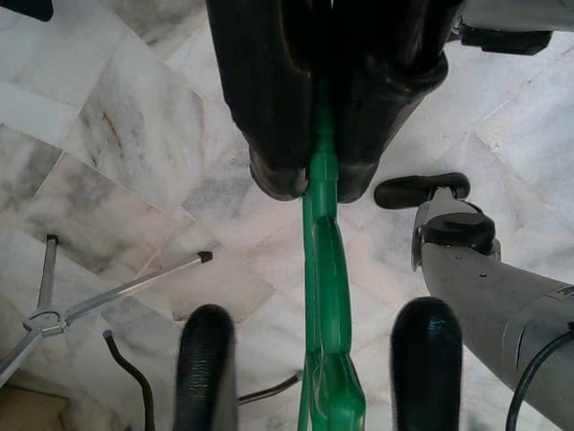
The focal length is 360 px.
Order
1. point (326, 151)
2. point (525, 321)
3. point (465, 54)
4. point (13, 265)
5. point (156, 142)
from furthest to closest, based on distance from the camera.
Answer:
point (13, 265), point (156, 142), point (465, 54), point (525, 321), point (326, 151)

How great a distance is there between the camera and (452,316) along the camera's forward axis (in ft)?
0.278

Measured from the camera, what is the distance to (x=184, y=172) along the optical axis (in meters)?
0.795

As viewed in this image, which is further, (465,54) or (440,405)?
(465,54)

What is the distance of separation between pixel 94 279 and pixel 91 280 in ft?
0.041

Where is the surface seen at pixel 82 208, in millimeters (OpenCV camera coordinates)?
(-509, -35, 880)

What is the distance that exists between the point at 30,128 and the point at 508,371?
991mm

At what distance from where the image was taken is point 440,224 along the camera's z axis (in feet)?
1.291

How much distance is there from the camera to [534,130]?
65.0 centimetres

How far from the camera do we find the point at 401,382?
83 mm

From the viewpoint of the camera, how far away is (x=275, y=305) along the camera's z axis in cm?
90.7

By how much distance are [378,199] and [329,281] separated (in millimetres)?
681

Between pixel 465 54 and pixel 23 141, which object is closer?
pixel 465 54

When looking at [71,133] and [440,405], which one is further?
[71,133]

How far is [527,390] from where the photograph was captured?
22.6 centimetres

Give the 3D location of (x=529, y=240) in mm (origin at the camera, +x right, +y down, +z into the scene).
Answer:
(502, 35, 734)

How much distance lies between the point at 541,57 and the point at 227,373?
747mm

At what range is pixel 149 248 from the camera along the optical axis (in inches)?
35.27

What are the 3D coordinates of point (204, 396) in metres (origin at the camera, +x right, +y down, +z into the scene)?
(-0.019, 0.039, 0.081)

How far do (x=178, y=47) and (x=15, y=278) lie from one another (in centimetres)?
82.0

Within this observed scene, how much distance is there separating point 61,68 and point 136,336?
71.2 centimetres

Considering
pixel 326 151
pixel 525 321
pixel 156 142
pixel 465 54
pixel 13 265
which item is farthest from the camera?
pixel 13 265

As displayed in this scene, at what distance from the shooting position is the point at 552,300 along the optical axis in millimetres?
238
